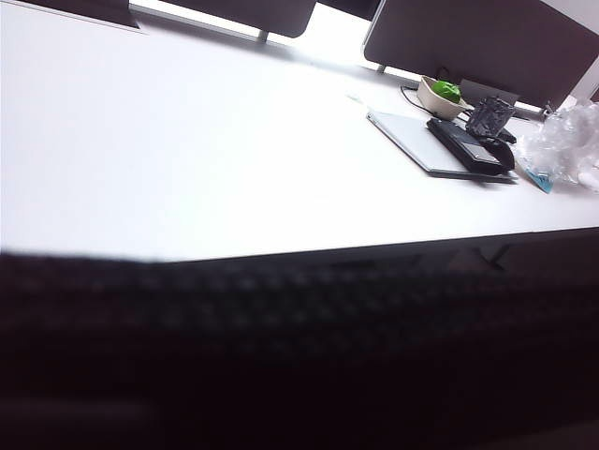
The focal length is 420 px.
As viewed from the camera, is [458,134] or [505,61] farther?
[505,61]

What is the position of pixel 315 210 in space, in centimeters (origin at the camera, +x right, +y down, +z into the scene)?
(1.0, -1.9, 51.6)

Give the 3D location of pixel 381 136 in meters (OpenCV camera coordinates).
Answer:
(0.146, -0.177, 0.840)

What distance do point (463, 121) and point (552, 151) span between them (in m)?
0.268

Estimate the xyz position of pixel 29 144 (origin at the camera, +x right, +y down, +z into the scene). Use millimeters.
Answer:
(-263, -77, 403)

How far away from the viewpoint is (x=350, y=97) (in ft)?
3.182

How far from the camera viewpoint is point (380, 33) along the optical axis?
120.3 centimetres

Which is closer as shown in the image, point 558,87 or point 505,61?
point 505,61

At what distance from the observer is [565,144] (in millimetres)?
1037

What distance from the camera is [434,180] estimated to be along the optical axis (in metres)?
0.760

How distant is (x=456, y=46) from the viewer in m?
1.369

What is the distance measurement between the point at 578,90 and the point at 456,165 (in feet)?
5.797

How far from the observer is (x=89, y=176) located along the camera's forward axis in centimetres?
40.1

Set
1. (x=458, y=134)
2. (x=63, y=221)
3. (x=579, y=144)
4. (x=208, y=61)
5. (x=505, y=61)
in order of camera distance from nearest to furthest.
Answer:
(x=63, y=221), (x=208, y=61), (x=458, y=134), (x=579, y=144), (x=505, y=61)

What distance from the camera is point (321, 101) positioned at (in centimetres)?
86.1

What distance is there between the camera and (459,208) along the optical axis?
70.3 centimetres

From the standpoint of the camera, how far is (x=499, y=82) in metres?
1.603

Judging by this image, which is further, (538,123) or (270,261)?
(538,123)

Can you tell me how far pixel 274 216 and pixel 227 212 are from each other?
55 mm

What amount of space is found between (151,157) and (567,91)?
2.016 meters

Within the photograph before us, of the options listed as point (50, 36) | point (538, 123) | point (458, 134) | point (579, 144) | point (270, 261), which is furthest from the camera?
point (538, 123)

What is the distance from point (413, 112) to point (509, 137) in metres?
0.325

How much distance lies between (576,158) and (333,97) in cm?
64.2
